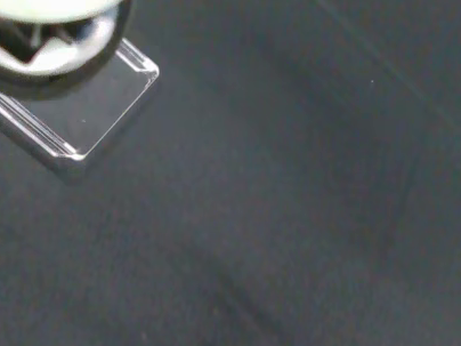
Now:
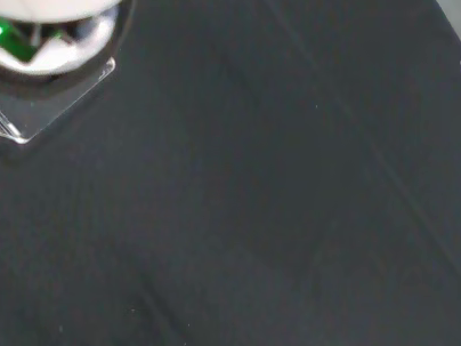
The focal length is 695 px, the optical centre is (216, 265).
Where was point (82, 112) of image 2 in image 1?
[134, 122]
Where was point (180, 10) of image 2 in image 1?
[217, 8]
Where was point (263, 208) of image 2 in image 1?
[334, 190]
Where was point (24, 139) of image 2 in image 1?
[81, 156]
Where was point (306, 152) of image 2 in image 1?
[371, 127]
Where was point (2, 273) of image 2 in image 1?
[79, 289]
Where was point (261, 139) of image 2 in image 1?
[321, 121]
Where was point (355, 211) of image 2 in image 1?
[434, 179]
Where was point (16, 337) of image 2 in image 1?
out of view
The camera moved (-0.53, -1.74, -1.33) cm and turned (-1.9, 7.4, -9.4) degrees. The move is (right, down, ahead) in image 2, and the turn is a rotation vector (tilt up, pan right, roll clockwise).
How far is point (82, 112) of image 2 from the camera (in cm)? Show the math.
Match in image 1: (134, 122)
Lens distortion: small
Corrected for the turn = (134, 122) rotated by (1.9, -7.4, 9.4) degrees = (68, 75)
Shift in y = 75 − 112 = -37 px
Pixels from centre = 75 − 265 = -190 px
Depth = (focal length × move down − pixels from centre × move ahead) ÷ shift = (695 × (-1.74) − (-190) × (-1.33)) ÷ (-37) = (-1209.3 − 252.7) ÷ (-37) = -1462 ÷ (-37) = 39.5 cm
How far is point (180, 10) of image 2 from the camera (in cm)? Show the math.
Match in image 1: (217, 8)
Lens distortion: small
Corrected for the turn = (217, 8) rotated by (1.9, -7.4, 9.4) degrees = (171, -23)
Shift in y = -23 − 10 = -33 px
Pixels from centre = -23 − 265 = -288 px
Depth = (focal length × move down − pixels from centre × move ahead) ÷ shift = (695 × (-1.74) − (-288) × (-1.33)) ÷ (-33) = (-1209.3 − 383.04) ÷ (-33) = -1592.34 ÷ (-33) = 48.3 cm
